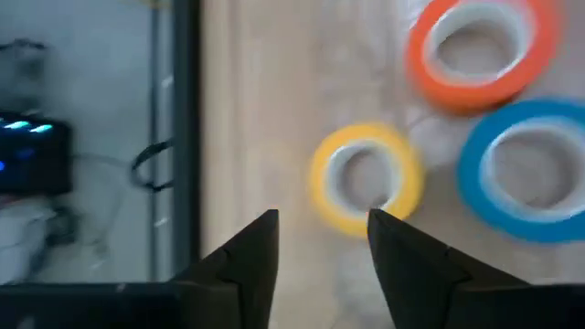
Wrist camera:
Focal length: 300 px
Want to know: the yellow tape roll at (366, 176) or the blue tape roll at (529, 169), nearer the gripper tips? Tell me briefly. The nearer one: the yellow tape roll.
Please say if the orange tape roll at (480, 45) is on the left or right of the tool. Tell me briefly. Right for the orange tape roll at (480, 45).
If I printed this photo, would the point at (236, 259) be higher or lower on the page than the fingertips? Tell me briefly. In the photo, the point at (236, 259) appears lower than the fingertips.
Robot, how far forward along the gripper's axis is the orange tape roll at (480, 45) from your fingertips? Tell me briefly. Something like 7.1cm.
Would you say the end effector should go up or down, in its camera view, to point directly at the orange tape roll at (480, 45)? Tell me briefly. Up, toward the orange tape roll at (480, 45).
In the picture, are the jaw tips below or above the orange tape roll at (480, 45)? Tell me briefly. The jaw tips appear below the orange tape roll at (480, 45) in the picture.
